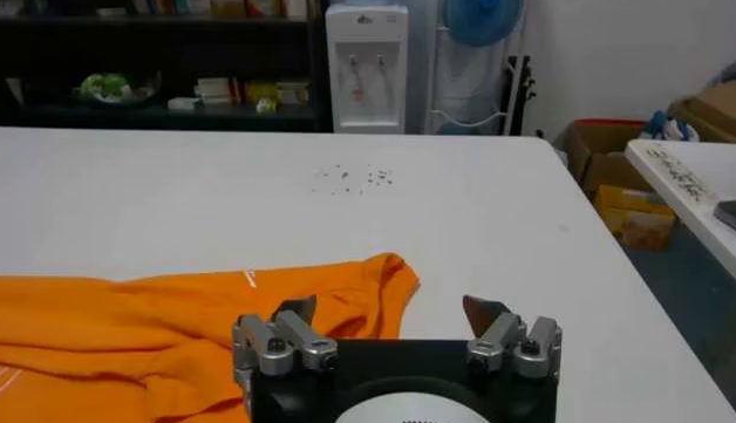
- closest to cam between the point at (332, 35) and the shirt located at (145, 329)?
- The shirt located at (145, 329)
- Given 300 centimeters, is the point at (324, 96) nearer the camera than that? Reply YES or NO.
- YES
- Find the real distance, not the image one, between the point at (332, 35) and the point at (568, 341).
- 133.8 centimeters
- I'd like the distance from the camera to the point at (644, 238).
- 154.1 centimeters
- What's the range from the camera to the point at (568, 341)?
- 32.9 centimeters
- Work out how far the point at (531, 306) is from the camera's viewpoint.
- 36.0 centimeters
